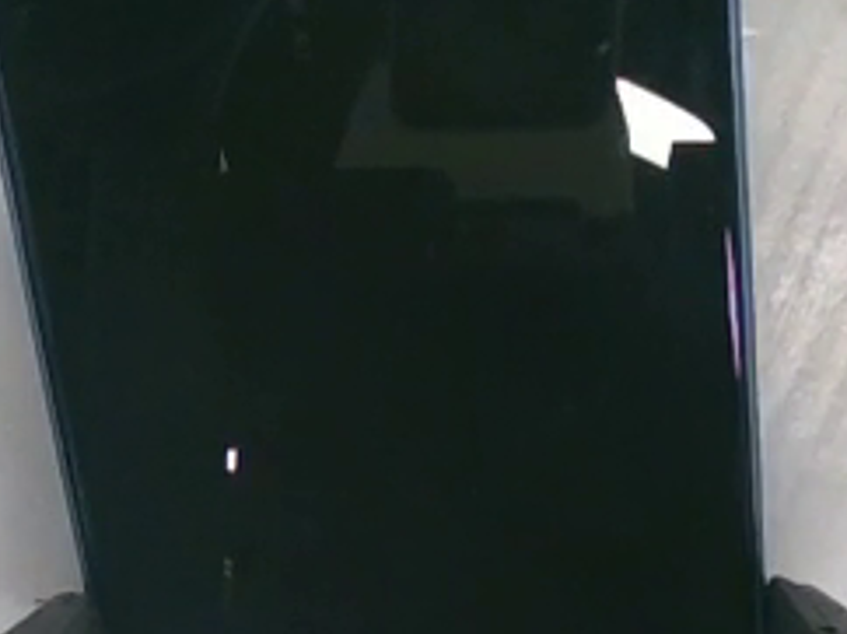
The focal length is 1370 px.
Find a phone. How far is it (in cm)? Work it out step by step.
Position in the image: (372, 120)
Edge pixels: (77, 529), (755, 453)
Size in the image = √((755 − 77)² + (529 − 453)²) = 682 px
Real size ≈ 7.2 cm
Distance = focal length × real size / size in the image = 1370 × 7.2 / 682 = 14.5 cm
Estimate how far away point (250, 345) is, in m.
0.138
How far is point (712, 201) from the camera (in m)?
0.137
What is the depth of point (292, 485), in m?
0.143
